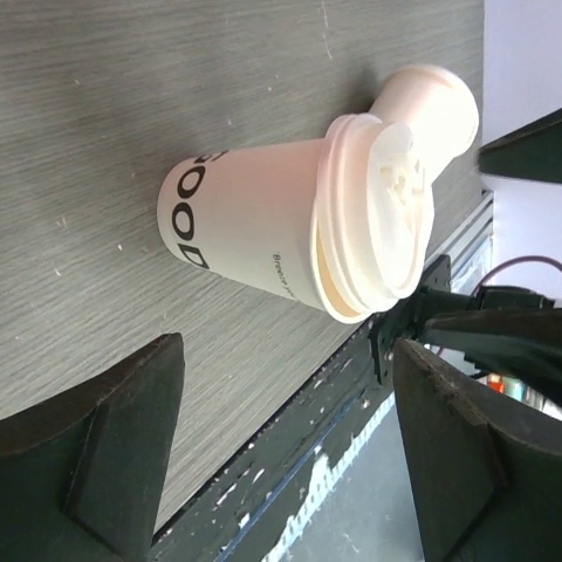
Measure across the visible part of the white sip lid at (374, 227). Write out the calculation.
Physical size ≈ 8.2 cm
Edges: (374, 117), (374, 310)
Apparent size = 310 − 117 = 193 px
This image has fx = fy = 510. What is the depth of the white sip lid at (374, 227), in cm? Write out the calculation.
Distance = focal length × physical size / apparent size = 510 × 8.2 / 193 = 21.7 cm
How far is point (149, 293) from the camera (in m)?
0.274
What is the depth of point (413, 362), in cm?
12.2
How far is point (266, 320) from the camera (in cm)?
36.3
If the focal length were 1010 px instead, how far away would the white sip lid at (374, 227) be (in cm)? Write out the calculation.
Distance = focal length × physical size / apparent size = 1010 × 8.2 / 193 = 42.9 cm
